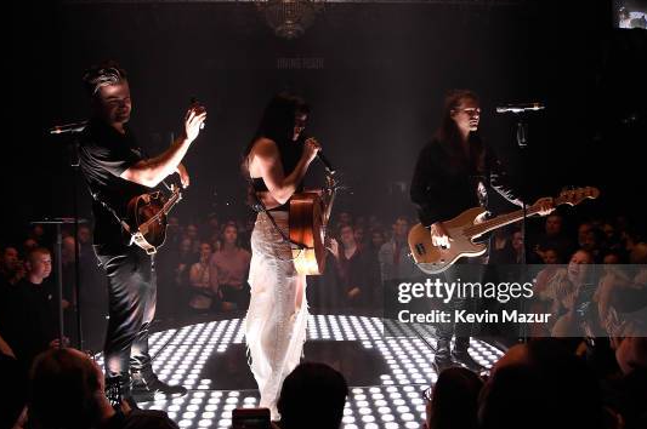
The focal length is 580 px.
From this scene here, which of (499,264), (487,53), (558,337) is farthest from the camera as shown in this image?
(487,53)

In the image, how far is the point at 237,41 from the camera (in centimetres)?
1017

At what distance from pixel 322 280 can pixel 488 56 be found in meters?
4.91

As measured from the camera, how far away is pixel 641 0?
29.4 feet

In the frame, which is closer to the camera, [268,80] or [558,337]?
[558,337]

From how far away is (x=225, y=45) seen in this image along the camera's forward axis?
1015cm

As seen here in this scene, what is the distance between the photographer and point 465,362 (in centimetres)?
466

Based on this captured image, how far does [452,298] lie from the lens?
4703 mm

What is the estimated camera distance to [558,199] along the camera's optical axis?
4.64 m

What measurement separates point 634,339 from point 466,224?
220cm

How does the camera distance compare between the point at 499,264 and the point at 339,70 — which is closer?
the point at 499,264

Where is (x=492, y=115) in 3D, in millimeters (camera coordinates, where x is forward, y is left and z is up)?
(9969, -2888, 1693)

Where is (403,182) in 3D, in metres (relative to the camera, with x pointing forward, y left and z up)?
(10.59, -1.46, 0.59)

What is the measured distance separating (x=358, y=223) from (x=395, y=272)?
3.85 ft

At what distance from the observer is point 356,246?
831 cm

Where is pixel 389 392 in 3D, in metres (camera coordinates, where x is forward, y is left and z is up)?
(4.13, -0.47, -1.27)

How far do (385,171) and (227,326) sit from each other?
17.0 feet

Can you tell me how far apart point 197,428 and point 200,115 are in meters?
1.89

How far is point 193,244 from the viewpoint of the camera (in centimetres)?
844

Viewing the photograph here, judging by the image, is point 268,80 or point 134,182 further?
point 268,80

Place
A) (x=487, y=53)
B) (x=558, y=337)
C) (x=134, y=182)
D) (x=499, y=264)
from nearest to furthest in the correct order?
(x=134, y=182), (x=558, y=337), (x=499, y=264), (x=487, y=53)

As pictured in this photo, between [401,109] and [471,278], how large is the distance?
632 cm

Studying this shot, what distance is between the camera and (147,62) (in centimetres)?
985
